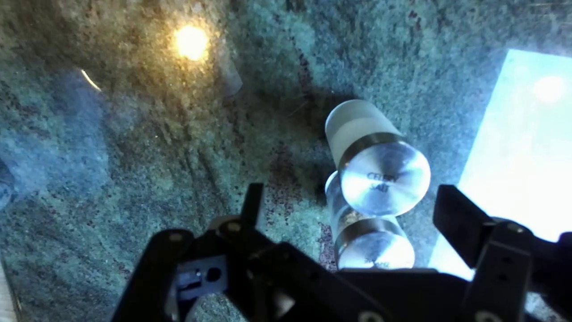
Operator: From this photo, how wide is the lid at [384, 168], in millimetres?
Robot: about 46 mm
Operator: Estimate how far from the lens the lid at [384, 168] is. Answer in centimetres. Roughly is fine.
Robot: about 17 cm
